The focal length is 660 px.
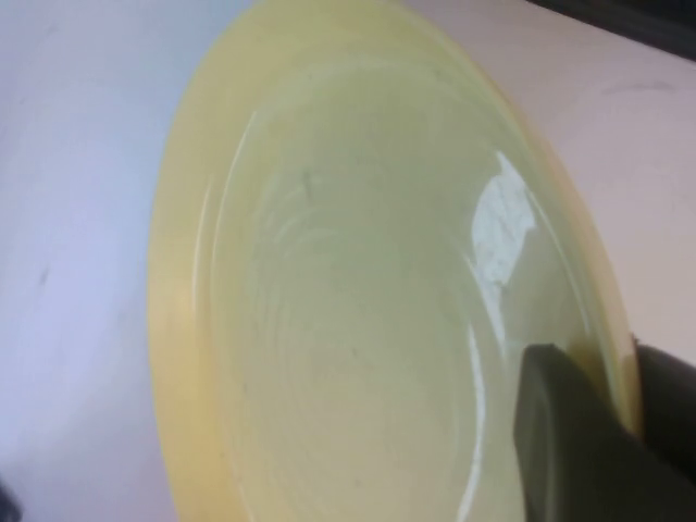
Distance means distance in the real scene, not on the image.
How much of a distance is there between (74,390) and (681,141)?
37.1 centimetres

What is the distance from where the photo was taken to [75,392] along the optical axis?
42.7 centimetres

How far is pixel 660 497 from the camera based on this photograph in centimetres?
6.8

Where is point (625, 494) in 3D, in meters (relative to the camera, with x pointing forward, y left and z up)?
(0.069, -0.030, -0.024)

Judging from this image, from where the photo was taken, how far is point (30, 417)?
1.476ft

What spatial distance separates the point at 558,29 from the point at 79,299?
1.071ft

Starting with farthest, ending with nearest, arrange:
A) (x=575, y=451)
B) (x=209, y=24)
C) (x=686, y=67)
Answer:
(x=209, y=24), (x=686, y=67), (x=575, y=451)

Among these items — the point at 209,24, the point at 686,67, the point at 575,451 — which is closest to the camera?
the point at 575,451

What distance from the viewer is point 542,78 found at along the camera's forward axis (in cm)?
27.9

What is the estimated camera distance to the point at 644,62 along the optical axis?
26.0 centimetres

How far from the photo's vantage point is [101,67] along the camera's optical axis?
17.18 inches

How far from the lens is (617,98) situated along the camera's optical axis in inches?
10.43

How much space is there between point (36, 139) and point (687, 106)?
1.347 ft

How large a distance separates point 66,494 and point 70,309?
0.389 ft

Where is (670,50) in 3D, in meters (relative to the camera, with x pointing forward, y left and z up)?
(0.251, -0.126, 0.083)

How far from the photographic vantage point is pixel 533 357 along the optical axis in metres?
0.11

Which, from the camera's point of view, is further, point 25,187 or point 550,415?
point 25,187

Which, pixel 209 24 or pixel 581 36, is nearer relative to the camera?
pixel 581 36

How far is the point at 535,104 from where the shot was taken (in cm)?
27.9

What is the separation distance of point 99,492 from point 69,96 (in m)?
0.26

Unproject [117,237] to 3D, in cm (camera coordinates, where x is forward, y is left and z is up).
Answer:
(41.7, 14.0, 1.9)

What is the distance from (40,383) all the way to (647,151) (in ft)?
1.29

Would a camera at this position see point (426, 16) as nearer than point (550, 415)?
No
